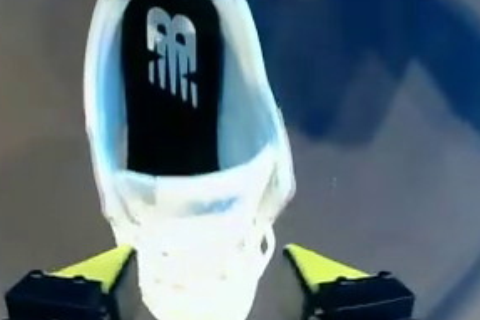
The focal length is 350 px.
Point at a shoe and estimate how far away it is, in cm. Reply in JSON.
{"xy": [183, 118], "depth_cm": 21.6}
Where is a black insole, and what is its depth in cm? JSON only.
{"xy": [173, 32], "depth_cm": 20.0}
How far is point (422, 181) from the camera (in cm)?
30.1
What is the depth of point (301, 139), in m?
0.273
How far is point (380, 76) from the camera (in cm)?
27.0
